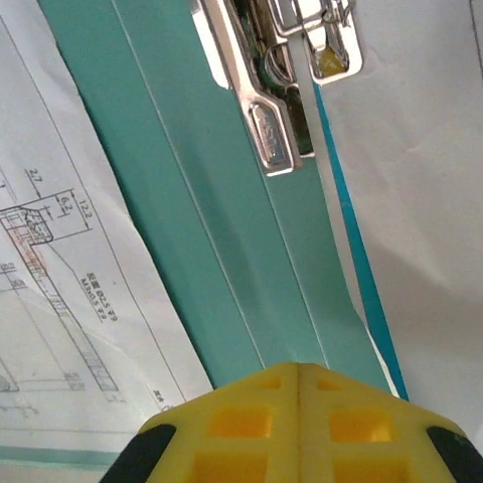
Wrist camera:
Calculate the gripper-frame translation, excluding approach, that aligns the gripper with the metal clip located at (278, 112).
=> Shift it 0.2 inches left and 2.3 inches up.
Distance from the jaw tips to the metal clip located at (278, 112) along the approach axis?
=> About 0.7 inches along the axis.
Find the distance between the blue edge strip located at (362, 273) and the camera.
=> 3.9 inches.
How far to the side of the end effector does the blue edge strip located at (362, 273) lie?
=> From here, 0.6 inches right.
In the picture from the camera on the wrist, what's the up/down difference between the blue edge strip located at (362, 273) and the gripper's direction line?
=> Shift 0.8 inches up to line up.
